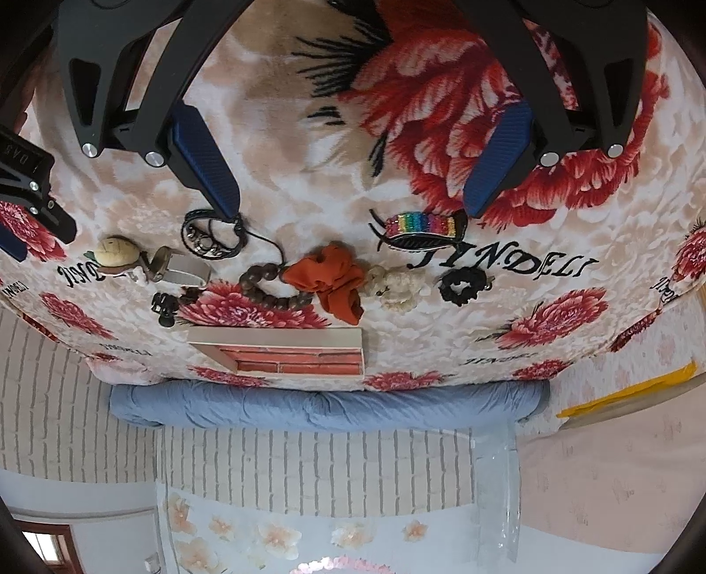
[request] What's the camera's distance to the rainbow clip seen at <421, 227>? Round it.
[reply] Roughly 8 in.
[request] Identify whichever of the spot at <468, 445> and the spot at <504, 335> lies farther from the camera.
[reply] The spot at <468, 445>.
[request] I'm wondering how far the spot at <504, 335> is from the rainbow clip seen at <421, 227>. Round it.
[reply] Roughly 15 in.
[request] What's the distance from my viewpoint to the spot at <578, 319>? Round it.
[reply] Roughly 17 in.
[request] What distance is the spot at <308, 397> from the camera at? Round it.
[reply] Roughly 37 in.
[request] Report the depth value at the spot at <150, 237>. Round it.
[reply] Roughly 9 in.
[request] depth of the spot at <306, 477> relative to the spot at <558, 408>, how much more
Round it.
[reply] Roughly 13 in.
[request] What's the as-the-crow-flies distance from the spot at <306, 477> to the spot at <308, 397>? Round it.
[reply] Roughly 23 in.
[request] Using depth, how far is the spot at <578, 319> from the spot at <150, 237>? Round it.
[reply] Roughly 29 in.
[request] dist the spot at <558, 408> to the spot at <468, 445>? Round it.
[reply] Roughly 22 in.
